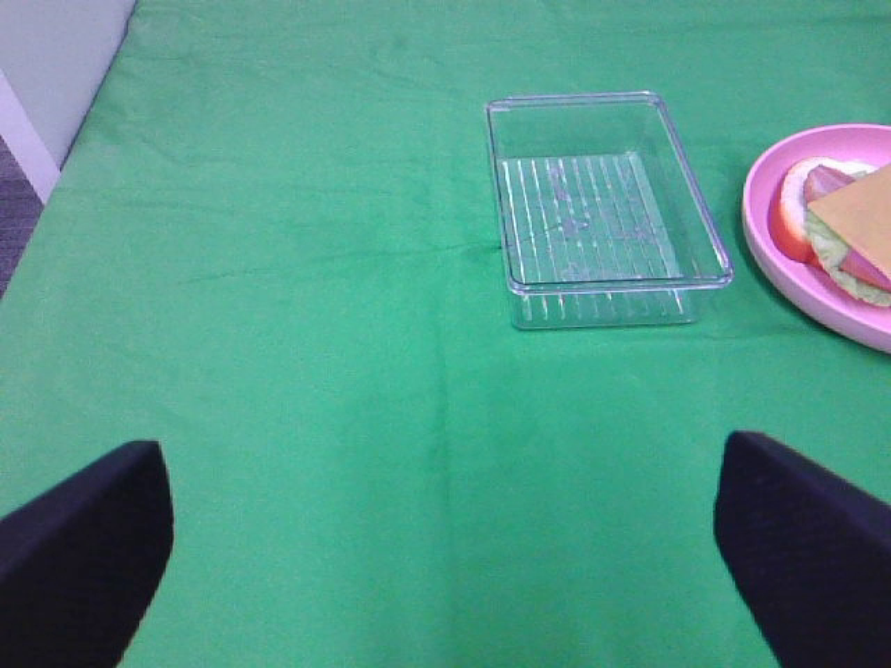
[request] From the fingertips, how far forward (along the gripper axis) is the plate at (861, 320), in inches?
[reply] Close to 10.9 in.
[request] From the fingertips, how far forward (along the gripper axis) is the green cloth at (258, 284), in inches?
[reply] Close to 13.6 in.
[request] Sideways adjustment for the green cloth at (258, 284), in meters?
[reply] 0.122 m left, approximately.
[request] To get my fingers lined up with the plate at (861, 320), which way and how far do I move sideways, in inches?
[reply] 10.0 in right, approximately.
